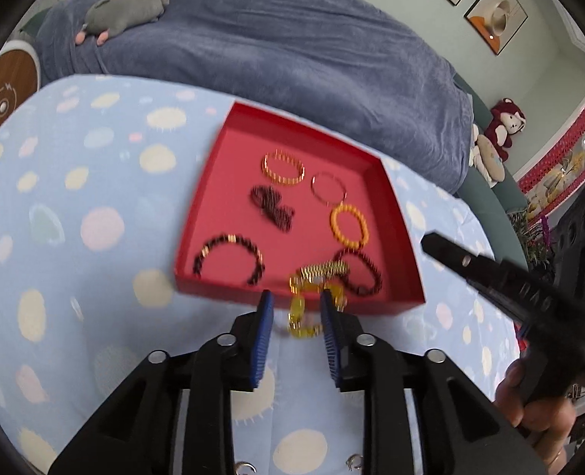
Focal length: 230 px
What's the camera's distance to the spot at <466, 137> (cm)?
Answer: 104.0 cm.
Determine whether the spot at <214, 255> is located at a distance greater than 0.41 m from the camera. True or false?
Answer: False.
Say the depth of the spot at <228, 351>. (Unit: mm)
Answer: 72 mm.
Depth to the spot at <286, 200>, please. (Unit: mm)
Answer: 275 mm.
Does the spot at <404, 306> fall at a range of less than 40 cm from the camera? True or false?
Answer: True.
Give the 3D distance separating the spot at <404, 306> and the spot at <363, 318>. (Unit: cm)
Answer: 4.6 cm.
